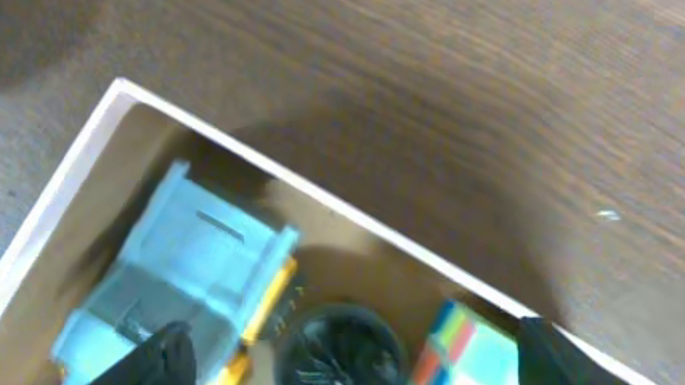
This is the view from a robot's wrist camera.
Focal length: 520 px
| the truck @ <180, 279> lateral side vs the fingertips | Left |
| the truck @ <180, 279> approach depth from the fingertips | 6.2 cm |
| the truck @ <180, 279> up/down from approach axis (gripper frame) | Down: 3.2 cm |
